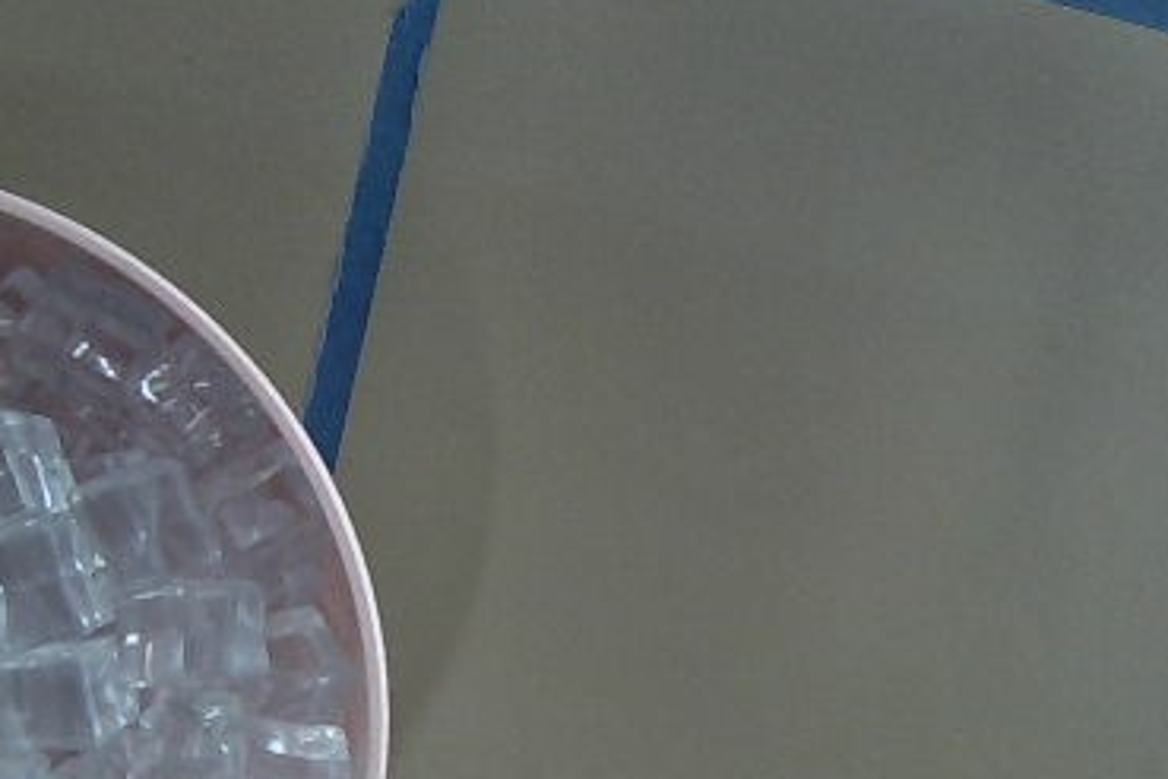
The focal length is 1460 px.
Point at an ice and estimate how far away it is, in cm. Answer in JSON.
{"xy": [194, 628], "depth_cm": 30.6}
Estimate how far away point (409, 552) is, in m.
0.36
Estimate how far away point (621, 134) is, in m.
0.36
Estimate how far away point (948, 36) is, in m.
0.36
